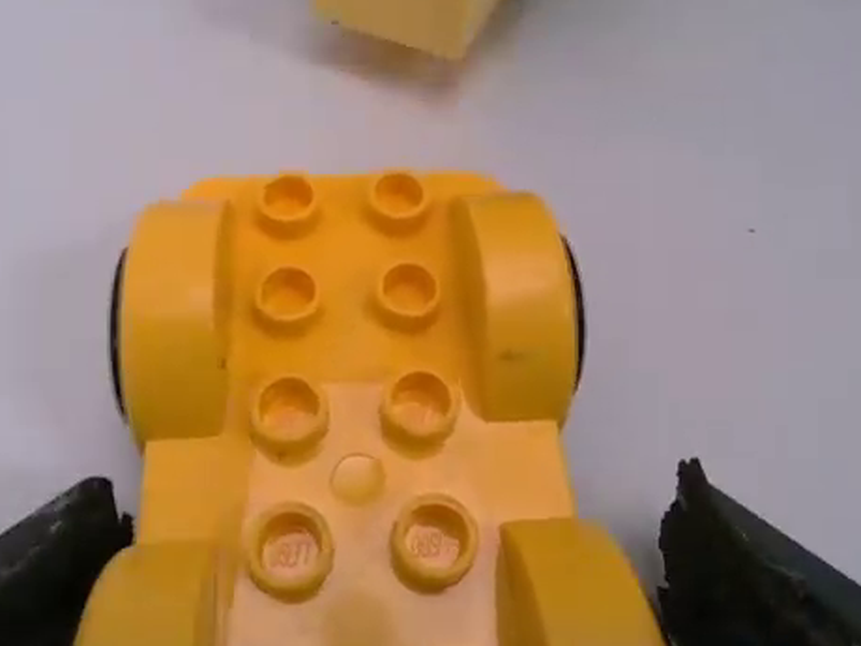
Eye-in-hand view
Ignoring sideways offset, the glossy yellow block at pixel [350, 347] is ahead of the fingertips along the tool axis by 0.01 meters.
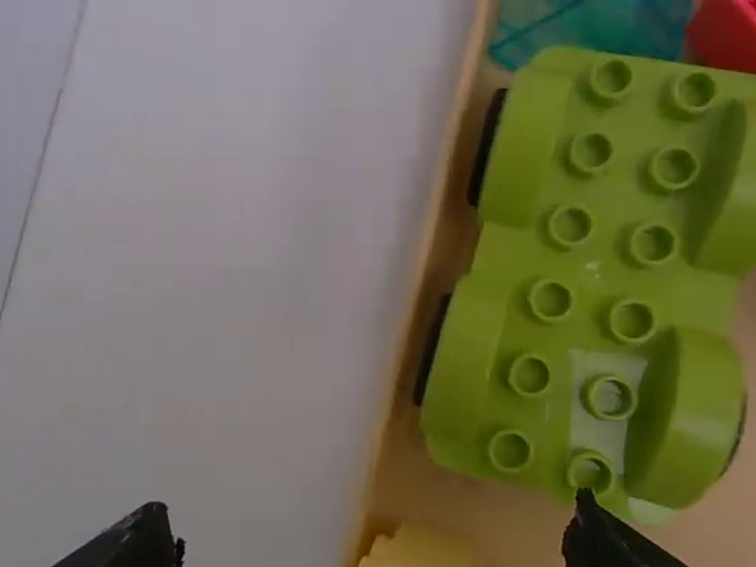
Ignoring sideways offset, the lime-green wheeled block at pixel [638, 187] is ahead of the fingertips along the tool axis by 0.05 meters.
